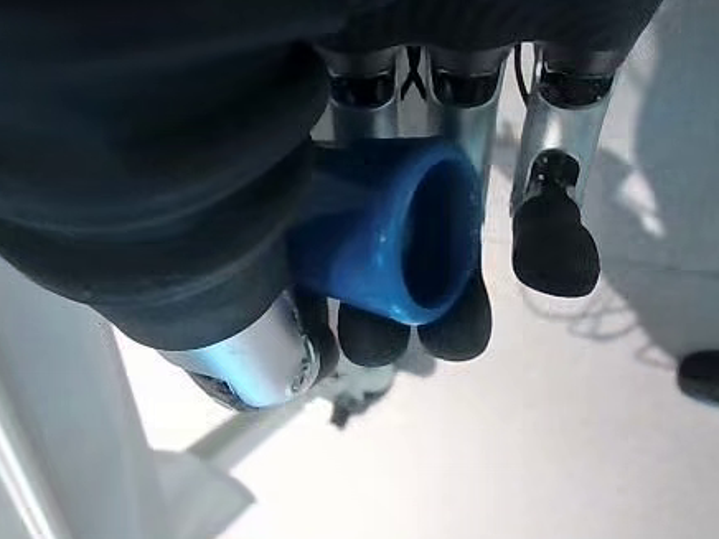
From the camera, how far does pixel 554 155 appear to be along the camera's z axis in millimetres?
131

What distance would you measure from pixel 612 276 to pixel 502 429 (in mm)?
268

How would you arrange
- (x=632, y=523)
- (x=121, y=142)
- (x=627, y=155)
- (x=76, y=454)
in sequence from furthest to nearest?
(x=632, y=523), (x=627, y=155), (x=76, y=454), (x=121, y=142)

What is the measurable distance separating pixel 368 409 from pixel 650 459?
396mm

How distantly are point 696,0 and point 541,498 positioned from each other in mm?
616

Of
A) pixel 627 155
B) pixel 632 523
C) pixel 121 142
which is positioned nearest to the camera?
pixel 121 142

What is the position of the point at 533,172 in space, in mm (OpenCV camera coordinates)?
(43, -24, 130)

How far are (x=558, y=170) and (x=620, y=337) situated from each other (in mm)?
538

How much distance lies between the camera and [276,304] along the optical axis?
0.263 ft

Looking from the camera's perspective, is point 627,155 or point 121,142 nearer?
point 121,142

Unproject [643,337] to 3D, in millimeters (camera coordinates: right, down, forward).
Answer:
(328, 78, 578)

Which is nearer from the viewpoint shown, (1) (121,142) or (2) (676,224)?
(1) (121,142)

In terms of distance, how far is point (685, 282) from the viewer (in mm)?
542

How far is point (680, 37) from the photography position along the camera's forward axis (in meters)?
0.469

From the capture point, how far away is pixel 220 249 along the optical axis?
2.72 inches

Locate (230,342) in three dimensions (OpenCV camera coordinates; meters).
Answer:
(-0.019, 0.011, 0.078)

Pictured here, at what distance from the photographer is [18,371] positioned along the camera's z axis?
0.204 m

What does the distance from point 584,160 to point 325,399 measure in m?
0.721

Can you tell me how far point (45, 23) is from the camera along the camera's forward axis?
44 millimetres

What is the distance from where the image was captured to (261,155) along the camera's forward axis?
6.3 centimetres

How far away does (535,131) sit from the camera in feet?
0.440

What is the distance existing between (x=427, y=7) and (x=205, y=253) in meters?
0.054
